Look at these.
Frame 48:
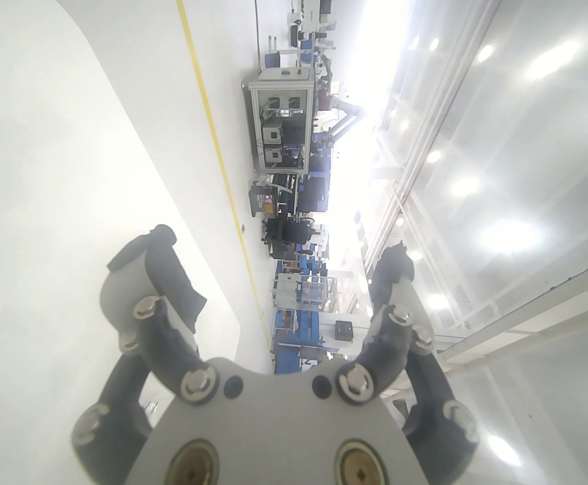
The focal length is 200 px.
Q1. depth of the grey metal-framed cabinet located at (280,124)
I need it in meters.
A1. 2.97

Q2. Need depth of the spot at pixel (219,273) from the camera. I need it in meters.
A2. 2.29

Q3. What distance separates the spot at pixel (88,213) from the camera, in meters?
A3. 0.25

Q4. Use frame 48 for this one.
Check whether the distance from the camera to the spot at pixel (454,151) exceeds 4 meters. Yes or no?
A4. yes

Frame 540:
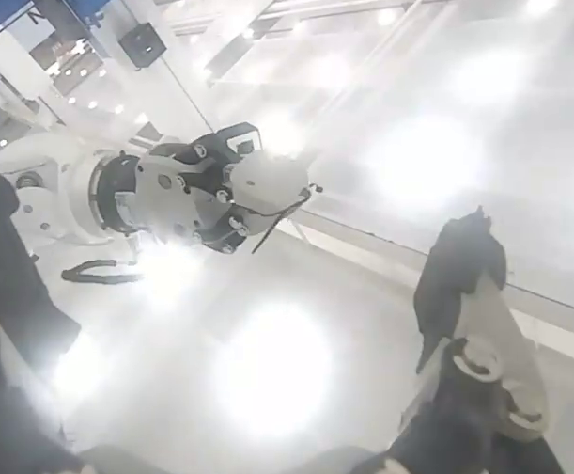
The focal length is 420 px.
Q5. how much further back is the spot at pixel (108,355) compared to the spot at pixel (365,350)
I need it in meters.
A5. 1.23

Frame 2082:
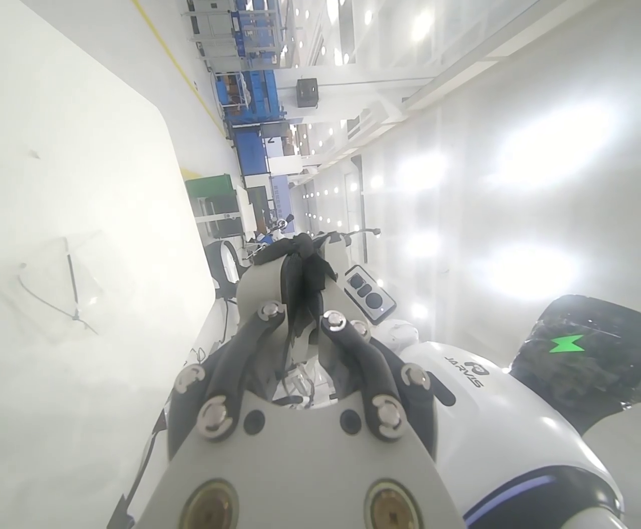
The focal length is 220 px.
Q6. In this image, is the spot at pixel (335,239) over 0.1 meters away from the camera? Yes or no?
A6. yes

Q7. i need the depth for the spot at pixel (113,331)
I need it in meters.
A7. 0.32

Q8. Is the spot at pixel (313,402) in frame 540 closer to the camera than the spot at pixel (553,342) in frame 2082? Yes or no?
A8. no

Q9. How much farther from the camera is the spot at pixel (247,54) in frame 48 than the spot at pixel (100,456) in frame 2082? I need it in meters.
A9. 2.40

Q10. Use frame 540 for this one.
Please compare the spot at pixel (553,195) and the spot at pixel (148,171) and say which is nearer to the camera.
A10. spot at pixel (148,171)

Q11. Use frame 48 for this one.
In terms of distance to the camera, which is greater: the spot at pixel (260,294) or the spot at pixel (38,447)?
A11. spot at pixel (260,294)

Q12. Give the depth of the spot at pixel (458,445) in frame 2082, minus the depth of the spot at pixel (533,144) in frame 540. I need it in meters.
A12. -2.90

